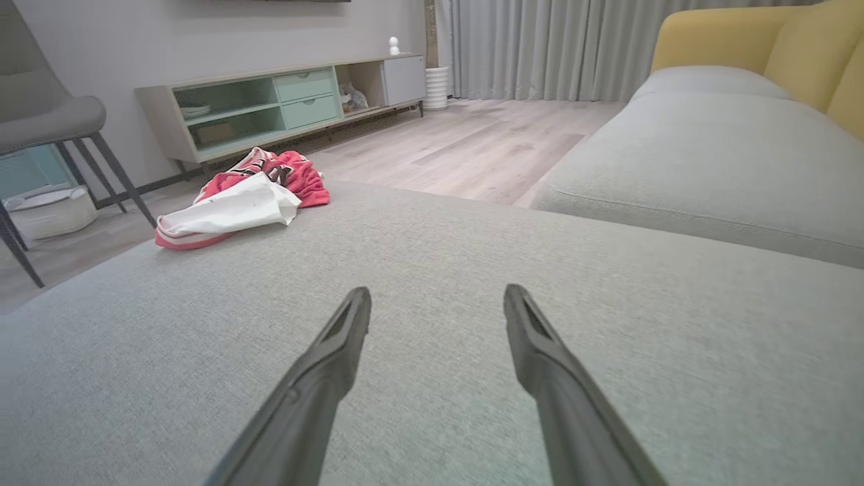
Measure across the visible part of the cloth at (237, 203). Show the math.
True size ≈ 20.4 cm
Opposite edges: (161, 245), (312, 164)
Size in pixels = √((312 - 161)² + (245 - 164)²) = 171 px
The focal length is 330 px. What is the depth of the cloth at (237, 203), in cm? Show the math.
Depth = focal length × true size / size in pixels = 330 × 20.4 / 171 = 39.4 cm
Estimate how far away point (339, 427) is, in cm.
17.7
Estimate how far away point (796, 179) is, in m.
0.448
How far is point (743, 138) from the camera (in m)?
0.604
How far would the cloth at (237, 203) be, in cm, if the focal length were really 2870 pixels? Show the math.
Depth = focal length × true size / size in pixels = 2870 × 20.4 / 171 = 342.4 cm
